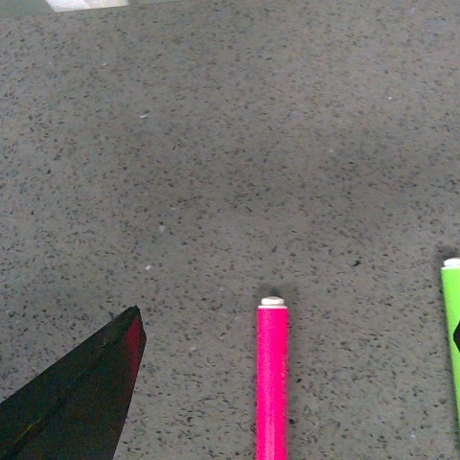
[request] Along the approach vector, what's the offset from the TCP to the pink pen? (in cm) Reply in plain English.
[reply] Roughly 5.4cm ahead of the tips.
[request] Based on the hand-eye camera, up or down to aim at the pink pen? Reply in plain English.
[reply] The answer is down.
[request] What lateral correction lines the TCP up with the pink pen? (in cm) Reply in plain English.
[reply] 0.3cm to the left, more or less.
